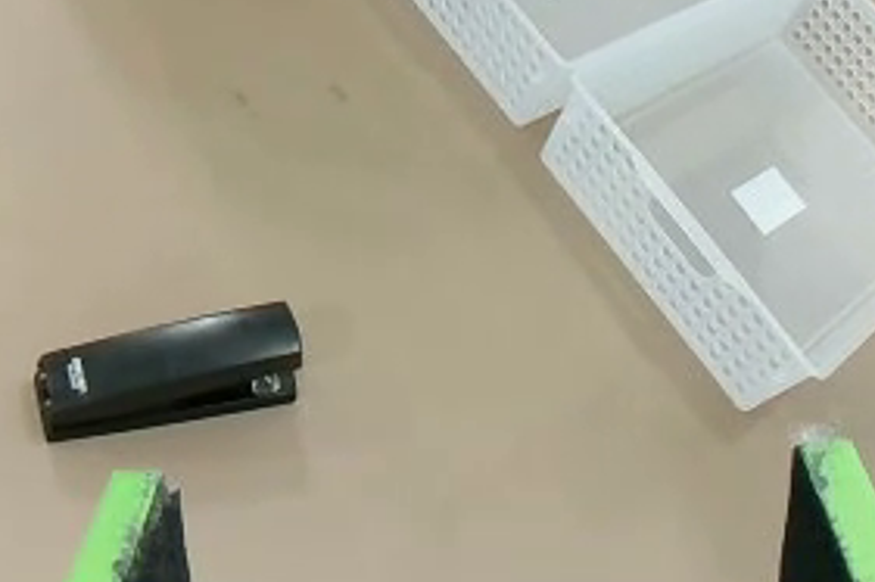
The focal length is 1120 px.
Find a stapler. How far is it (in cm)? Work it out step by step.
Pixel: (169, 368)
Edge pixels: (35, 395), (298, 350)
Size in the image = √((298 − 35)² + (395 − 350)²) = 267 px
True size ≈ 11.6 cm
Depth = focal length × true size ÷ size in the image = 1120 × 11.6 ÷ 267 = 48.7 cm
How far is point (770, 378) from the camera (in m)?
0.579
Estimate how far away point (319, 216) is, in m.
0.587
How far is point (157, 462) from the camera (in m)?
0.482
